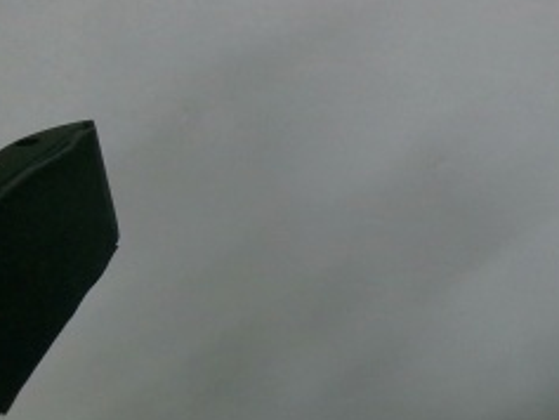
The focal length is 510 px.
How far off is the surface at x=463, y=373 from whoever took this picture?
5.9in
How far does the surface at x=487, y=315 lie from the point of view of this shot?
6.1in
Given the surface at x=239, y=173 and the surface at x=307, y=402, return the one farther from the camera.
The surface at x=239, y=173
Can you tell me which is farther away, the surface at x=107, y=392 or the surface at x=149, y=8?
The surface at x=149, y=8
